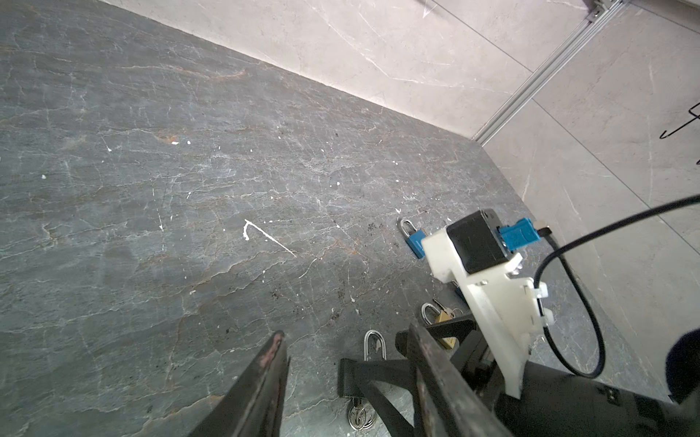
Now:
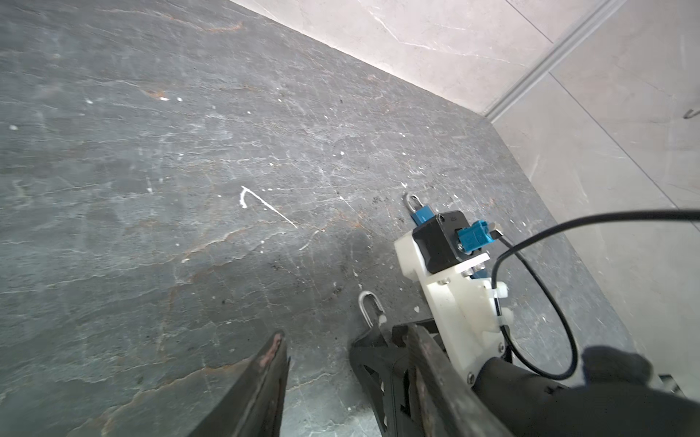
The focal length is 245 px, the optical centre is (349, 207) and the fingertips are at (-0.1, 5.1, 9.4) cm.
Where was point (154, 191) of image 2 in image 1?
[165, 228]
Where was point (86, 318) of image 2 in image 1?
[102, 350]
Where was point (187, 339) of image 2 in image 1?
[193, 368]
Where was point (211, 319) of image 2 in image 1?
[216, 348]
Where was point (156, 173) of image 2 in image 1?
[167, 211]
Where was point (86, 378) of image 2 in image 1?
[100, 407]
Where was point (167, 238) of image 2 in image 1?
[176, 271]
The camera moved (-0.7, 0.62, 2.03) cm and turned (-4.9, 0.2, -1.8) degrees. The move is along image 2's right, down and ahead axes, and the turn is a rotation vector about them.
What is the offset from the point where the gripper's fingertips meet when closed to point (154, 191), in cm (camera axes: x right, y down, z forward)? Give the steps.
Match in image 1: (165, 228)
Lens distortion: small
Without the rotation = (165, 228) rotated by (4.9, -0.2, 1.8) degrees = (164, 201)
Disparity in x = 164 - 154 = 10 px
Pixels from centre = 164 - 349 = -185 px
Depth = (focal length * move right - pixels from centre * move ahead) / disparity = (245 * (-0.7) - (-185) * 2.03) / 10 = (-171.5 - (-375.55)) / 10 = 204.05 / 10 = 20.4 cm
Right of the camera = (x - centre x) * depth / focal length = (154 - 349) * 20.4 / 245 = -16.2 cm
Down from the camera = (y - centre y) * depth / focal length = (191 - 207) * 20.4 / 245 = -1.3 cm
From the fingertips = (right, down, depth) - fingertips = (-16.2, -1.3, 20.4) - (-0.1, 5.1, 9.4) = (-16.1, -6.4, 11.0) cm
If I closed now, would that point be between the fingertips? no
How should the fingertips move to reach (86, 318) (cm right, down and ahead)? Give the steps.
Match in image 1: (102, 350)
Lens distortion: small
Without the rotation = (102, 350) rotated by (4.9, -0.2, 1.8) degrees = (107, 316)
Disparity in x = 107 - 86 = 21 px
Pixels from centre = 107 - 349 = -242 px
Depth = (focal length * move right - pixels from centre * move ahead) / disparity = (245 * (-0.7) - (-242) * 2.03) / 21 = (-171.5 - (-491.26)) / 21 = 319.76 / 21 = 15.2 cm
Right of the camera ≈ -16.4 cm
Down from the camera ≈ 6.5 cm
From the fingertips = (right, down, depth) - fingertips = (-16.4, 6.5, 15.2) - (-0.1, 5.1, 9.4) = (-16.3, 1.4, 5.8) cm
If I closed now, would that point be between the fingertips? no
